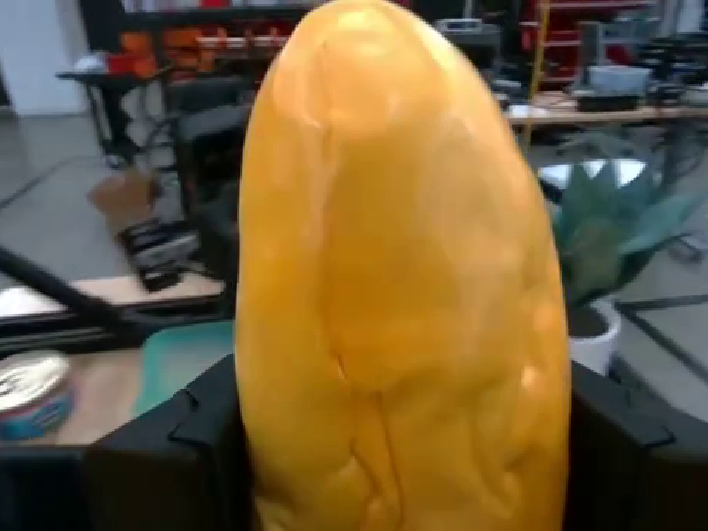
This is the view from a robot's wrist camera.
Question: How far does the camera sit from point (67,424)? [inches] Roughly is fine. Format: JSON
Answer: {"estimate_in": 17}

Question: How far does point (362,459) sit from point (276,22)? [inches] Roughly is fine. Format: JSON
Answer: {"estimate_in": 85}

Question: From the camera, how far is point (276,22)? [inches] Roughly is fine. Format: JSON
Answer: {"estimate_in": 76}

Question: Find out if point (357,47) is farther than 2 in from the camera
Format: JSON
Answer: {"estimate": true}

